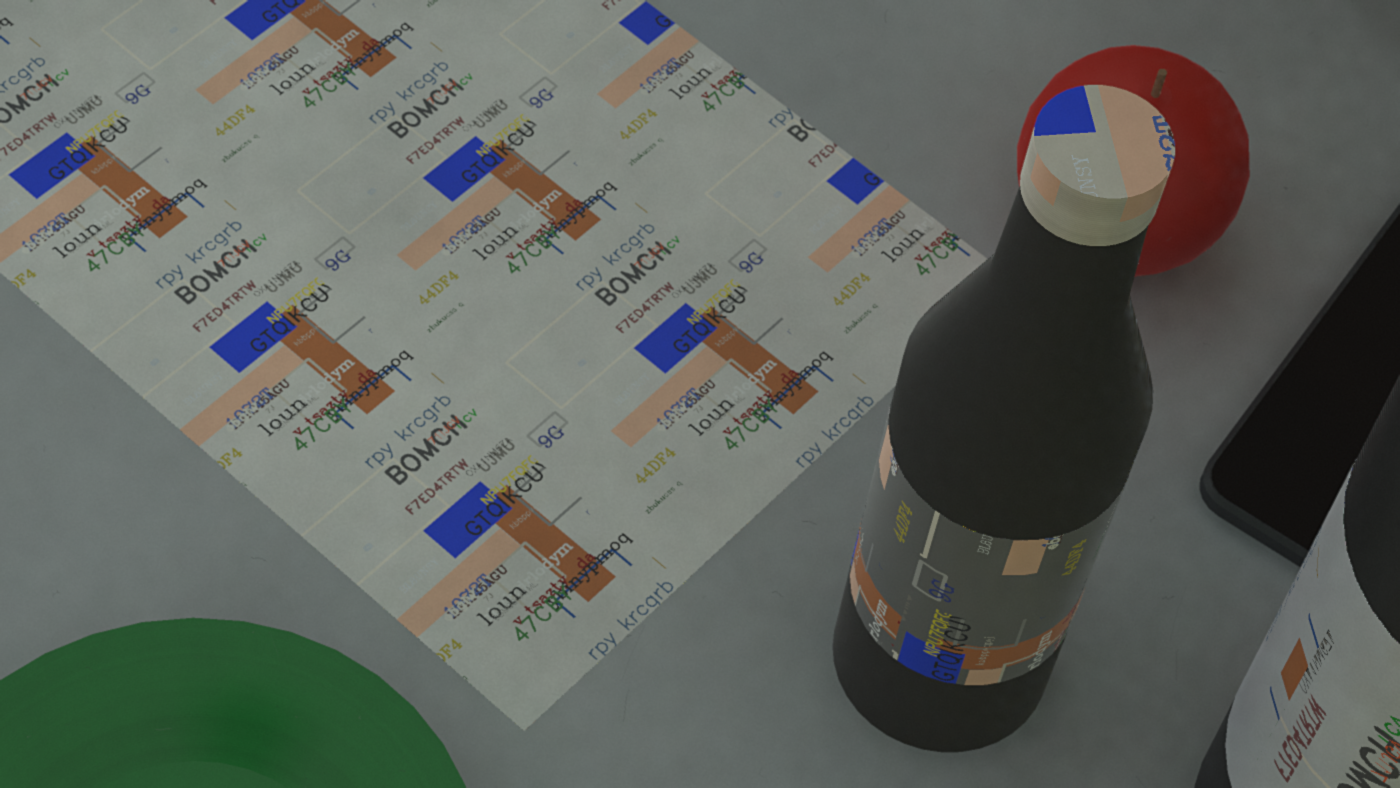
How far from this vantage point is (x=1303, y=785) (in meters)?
0.72

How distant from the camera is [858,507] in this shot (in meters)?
0.84

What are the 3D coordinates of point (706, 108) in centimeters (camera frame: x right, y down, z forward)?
(0.2, -8.8, 91.3)

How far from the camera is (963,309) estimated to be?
67.6 cm

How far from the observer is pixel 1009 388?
2.198 ft

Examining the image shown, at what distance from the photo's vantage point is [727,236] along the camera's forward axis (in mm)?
888

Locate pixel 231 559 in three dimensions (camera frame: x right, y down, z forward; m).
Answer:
(-0.129, 0.045, 0.815)

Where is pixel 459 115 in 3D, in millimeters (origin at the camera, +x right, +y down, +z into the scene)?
(-73, -85, 904)

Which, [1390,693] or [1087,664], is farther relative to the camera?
[1087,664]

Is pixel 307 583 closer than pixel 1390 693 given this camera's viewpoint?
No

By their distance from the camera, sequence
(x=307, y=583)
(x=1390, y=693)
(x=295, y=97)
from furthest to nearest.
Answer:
1. (x=295, y=97)
2. (x=307, y=583)
3. (x=1390, y=693)

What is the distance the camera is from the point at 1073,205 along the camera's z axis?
0.62m

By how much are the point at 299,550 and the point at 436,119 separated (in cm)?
15.5

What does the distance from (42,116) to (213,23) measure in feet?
0.20

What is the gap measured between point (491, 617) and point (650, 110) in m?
0.18

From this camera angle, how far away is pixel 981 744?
0.80 metres

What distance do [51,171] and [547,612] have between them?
207 mm

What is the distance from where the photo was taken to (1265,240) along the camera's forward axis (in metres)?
0.90

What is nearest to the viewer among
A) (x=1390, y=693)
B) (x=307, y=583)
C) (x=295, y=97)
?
(x=1390, y=693)

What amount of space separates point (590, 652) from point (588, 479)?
55 millimetres

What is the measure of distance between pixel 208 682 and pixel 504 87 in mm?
226

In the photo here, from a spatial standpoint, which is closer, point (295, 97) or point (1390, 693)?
point (1390, 693)

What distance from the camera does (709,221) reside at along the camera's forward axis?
89.0 cm
